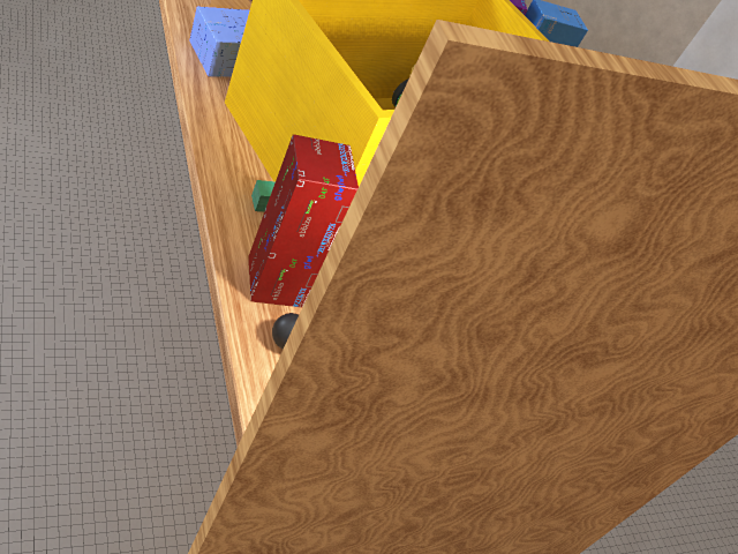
For my depth test, please say which of the surface at (299, 261) and the surface at (213, 21) is the farther object.
=> the surface at (213, 21)
is the surface at (151, 75) closer than 1 m to the camera
=> nope
What depth does the camera see the box located at (301, 219) at?
=> 0.810 m
So how far away from us is the surface at (422, 40) in this picture?
=> 1.225 m
